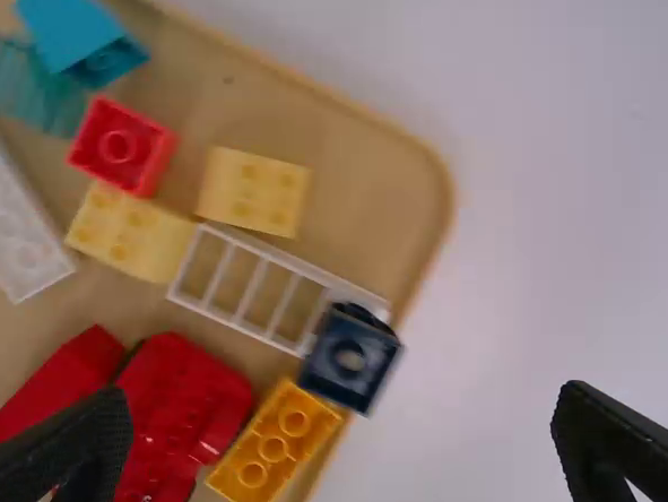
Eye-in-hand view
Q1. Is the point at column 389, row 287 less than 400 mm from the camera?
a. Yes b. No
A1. a

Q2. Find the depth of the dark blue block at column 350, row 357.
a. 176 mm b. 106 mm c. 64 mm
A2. a

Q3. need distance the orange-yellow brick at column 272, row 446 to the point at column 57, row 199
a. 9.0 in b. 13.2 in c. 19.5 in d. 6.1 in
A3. d

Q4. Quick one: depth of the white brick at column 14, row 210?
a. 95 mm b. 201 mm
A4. b

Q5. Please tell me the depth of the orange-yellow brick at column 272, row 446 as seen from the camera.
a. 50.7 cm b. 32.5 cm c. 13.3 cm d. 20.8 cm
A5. d

